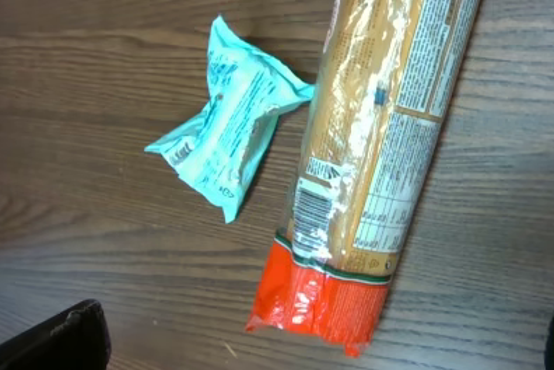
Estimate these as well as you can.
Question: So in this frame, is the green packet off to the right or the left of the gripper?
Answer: Left

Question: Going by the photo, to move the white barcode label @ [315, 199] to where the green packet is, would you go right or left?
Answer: Left

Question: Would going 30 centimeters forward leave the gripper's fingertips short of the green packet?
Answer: No

